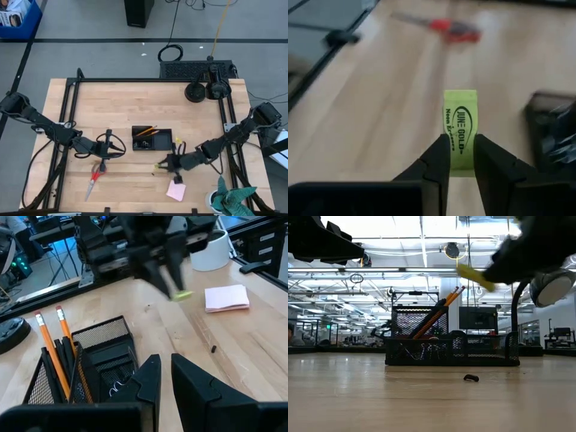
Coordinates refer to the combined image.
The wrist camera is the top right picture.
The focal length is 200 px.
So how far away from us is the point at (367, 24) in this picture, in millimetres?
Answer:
Estimated at 376 millimetres.
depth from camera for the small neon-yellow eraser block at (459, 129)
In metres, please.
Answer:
Its depth is about 0.10 metres.
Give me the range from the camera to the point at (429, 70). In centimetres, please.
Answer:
30 centimetres, roughly.
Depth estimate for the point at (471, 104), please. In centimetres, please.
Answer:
Its depth is about 10 centimetres.
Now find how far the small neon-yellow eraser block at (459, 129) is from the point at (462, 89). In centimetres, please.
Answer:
It's about 18 centimetres.
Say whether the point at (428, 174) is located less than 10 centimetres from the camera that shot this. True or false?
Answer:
true
